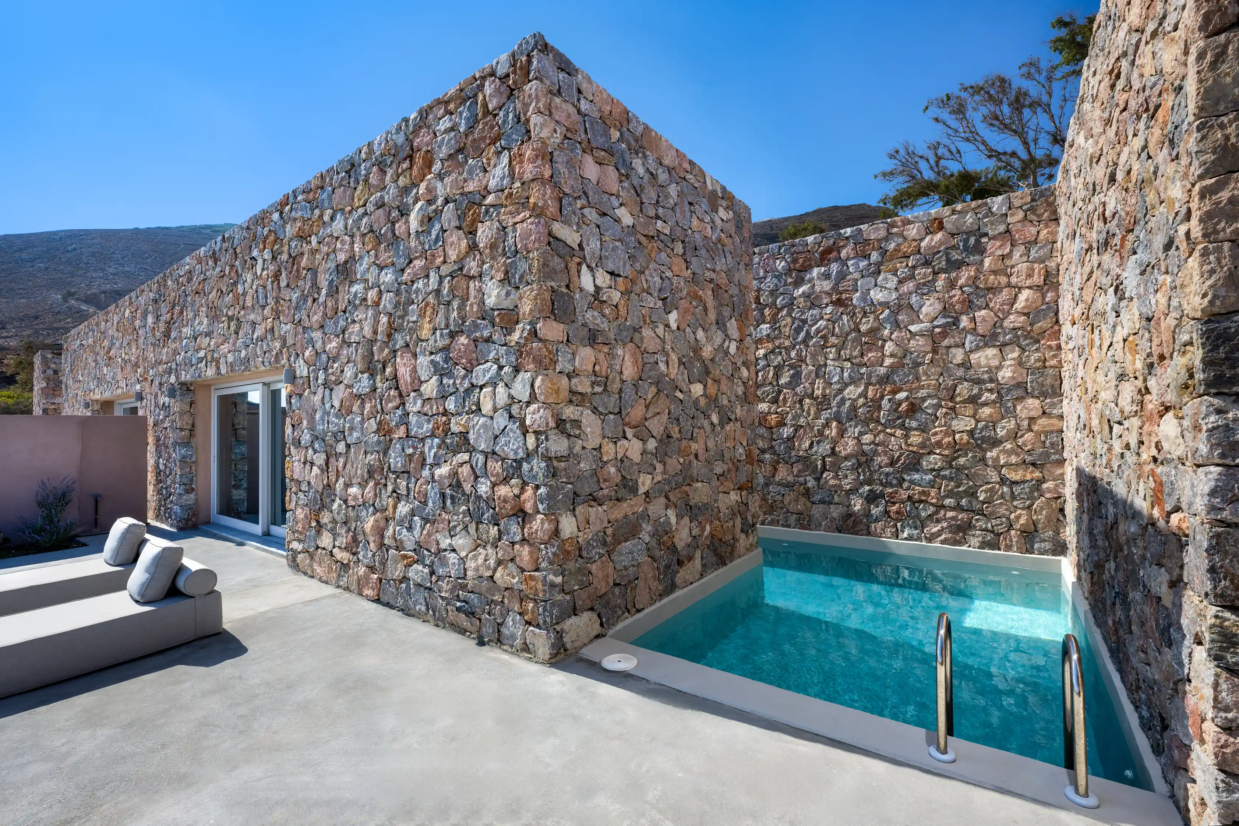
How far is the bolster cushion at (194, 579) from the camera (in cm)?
374.4
